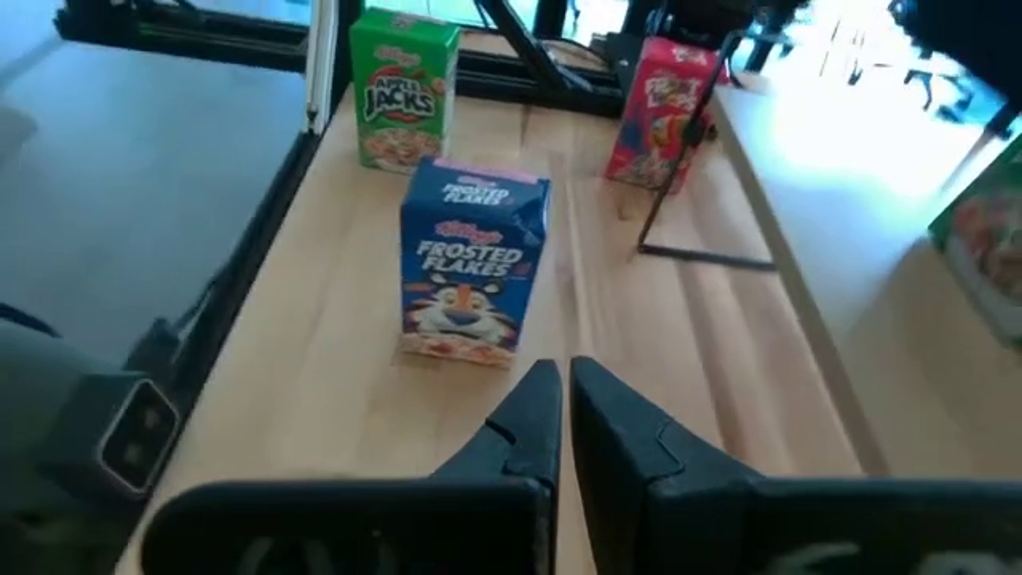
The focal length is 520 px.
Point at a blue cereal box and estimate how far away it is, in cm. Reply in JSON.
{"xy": [473, 208], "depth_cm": 25.2}
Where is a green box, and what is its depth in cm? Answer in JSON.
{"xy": [403, 45], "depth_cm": 37.9}
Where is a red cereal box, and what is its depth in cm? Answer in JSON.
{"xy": [676, 66], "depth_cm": 42.0}
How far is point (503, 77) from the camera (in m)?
0.578
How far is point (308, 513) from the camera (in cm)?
3.5
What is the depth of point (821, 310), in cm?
20.5
